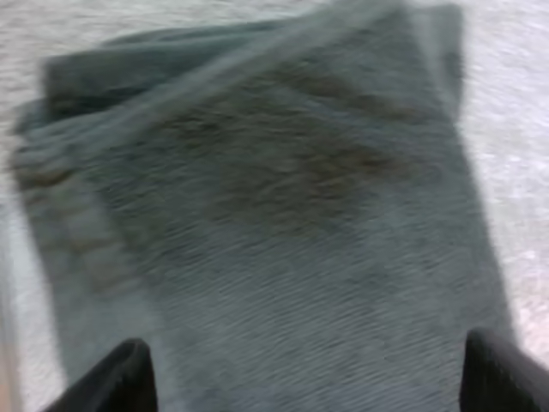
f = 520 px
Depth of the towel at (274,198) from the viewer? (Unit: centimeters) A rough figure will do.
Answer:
It's about 18 cm away.
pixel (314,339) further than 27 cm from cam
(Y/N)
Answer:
N
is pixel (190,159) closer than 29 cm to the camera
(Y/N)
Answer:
Y
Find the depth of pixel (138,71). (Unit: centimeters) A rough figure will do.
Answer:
18 cm.
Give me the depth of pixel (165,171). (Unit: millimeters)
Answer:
Estimated at 176 mm.
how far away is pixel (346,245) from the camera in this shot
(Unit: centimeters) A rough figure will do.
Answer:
Its depth is about 18 cm.
